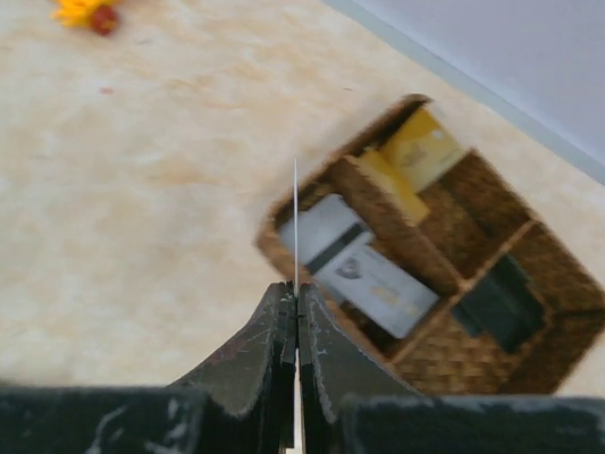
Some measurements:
Query: What's the camera depth reading for the spot at pixel (x=128, y=69), in inches?
Result: Along the camera's viewing axis, the spot at pixel (x=128, y=69) is 18.7 inches out.
Query: What's the camera's distance to the spot at pixel (x=129, y=262), in inches?
Result: From where the picture was taken, the spot at pixel (x=129, y=262) is about 17.0 inches away.
Query: From the viewpoint of this shot, is the spot at pixel (x=228, y=144) under 8 inches away?
Result: no
